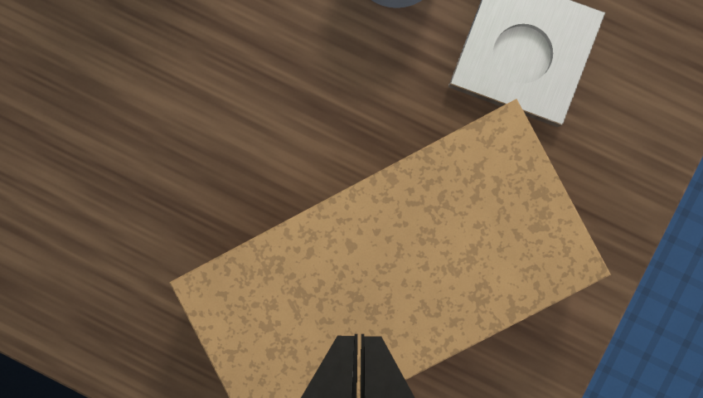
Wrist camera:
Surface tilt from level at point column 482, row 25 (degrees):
0°
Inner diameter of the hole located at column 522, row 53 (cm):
3 cm
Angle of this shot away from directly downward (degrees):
3°
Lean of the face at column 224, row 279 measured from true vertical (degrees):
90°
